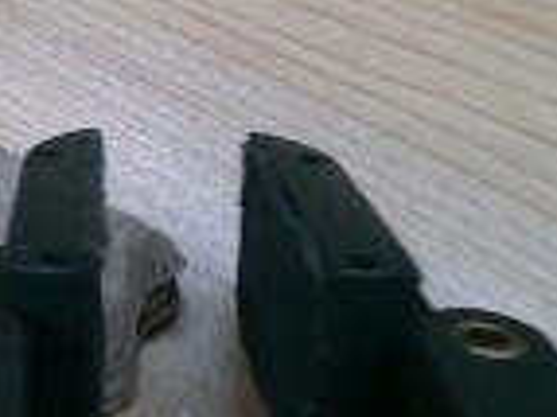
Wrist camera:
The z-distance from the camera to the point at (301, 138) is 13.2cm.
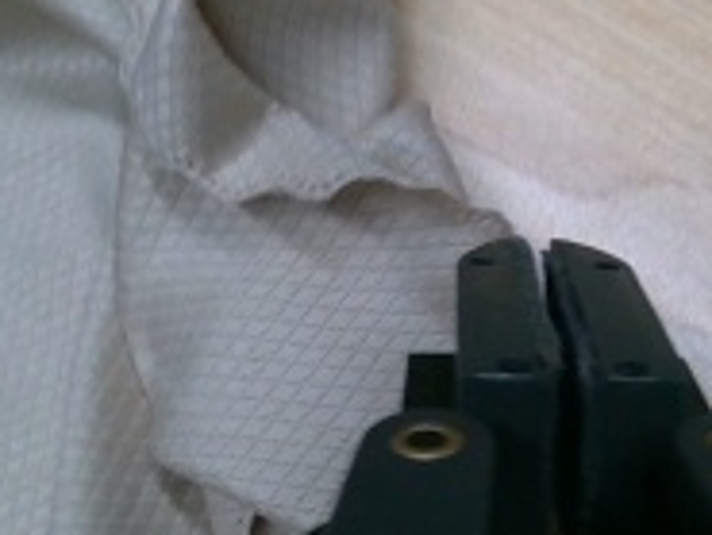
The z-distance from the camera to the point at (660, 259) is 13.2cm.
